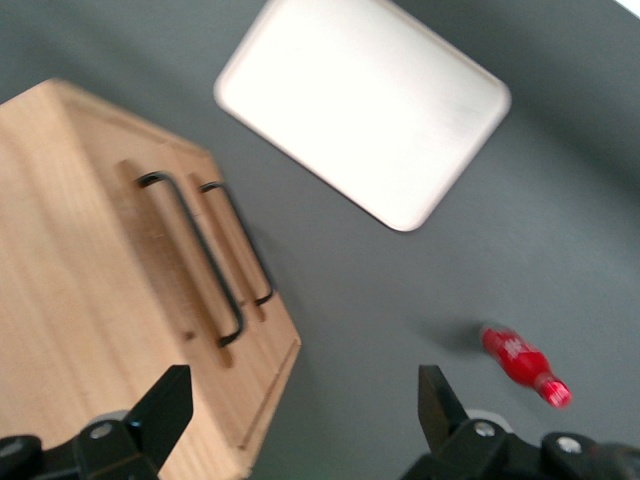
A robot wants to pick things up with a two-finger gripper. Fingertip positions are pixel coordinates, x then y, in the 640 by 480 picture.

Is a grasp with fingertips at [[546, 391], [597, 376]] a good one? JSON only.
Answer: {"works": false, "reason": "finger_hits_object"}

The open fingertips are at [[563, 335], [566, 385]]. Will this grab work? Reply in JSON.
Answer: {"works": false, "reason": "slips"}

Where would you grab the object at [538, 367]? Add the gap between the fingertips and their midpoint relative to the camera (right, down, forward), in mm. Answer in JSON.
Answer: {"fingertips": [[520, 389], [572, 377]], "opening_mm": 61, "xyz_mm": [263, 170, 454]}

